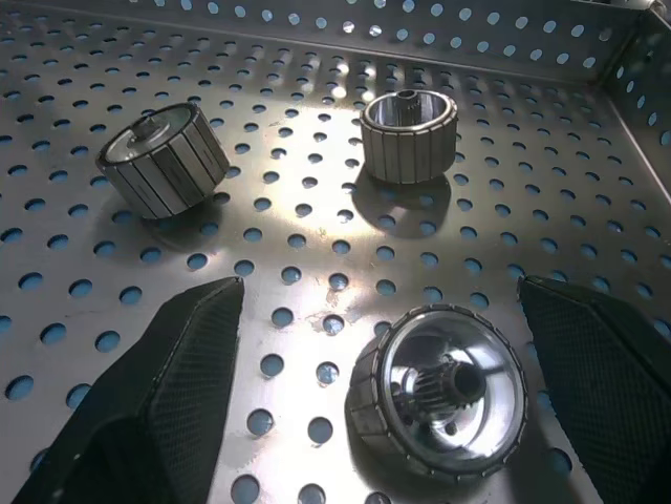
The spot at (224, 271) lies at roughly 13 cm from the camera.
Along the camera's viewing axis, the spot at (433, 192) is 16 cm out.
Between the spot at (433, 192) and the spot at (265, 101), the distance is 9 cm.
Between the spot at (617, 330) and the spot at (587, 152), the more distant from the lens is the spot at (587, 152).
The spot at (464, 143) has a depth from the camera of 18 cm.
